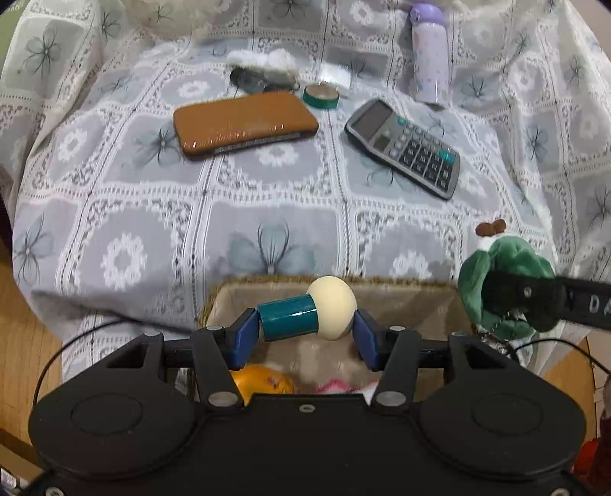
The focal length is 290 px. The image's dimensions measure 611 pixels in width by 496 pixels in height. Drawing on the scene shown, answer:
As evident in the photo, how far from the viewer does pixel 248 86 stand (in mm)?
318

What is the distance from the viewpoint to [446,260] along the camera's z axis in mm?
241

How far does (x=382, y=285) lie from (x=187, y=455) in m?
0.20

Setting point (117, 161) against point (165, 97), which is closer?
point (117, 161)

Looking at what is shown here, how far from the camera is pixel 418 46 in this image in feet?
1.16

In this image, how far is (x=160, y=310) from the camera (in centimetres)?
19.6

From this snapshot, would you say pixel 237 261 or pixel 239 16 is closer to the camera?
pixel 237 261

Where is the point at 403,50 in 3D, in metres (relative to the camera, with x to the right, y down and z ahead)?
(0.169, -0.348, 0.390)

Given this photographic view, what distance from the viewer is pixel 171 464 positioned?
0.119 ft

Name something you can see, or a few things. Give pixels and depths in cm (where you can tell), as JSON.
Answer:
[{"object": "green tape roll", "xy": [321, 95], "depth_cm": 32.6}, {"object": "brown case", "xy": [244, 124], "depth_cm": 25.9}, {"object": "pink-and-white toy", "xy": [340, 385]}, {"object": "lilac bottle", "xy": [430, 57], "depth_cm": 35.3}, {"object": "mushroom-shaped soft toy", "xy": [309, 315], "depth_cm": 12.9}, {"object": "orange toy", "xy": [264, 384], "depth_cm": 17.1}]

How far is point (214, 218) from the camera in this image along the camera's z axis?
21.1 cm

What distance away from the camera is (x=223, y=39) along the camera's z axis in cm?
38.1

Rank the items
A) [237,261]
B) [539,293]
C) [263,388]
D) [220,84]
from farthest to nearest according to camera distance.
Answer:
[220,84], [237,261], [263,388], [539,293]

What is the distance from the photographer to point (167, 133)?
25.2cm

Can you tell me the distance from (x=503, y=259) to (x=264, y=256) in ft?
0.53

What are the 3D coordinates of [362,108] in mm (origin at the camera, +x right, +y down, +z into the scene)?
(67, -168, 308)

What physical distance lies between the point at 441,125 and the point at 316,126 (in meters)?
0.23

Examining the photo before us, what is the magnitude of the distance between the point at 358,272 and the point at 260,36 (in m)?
0.43
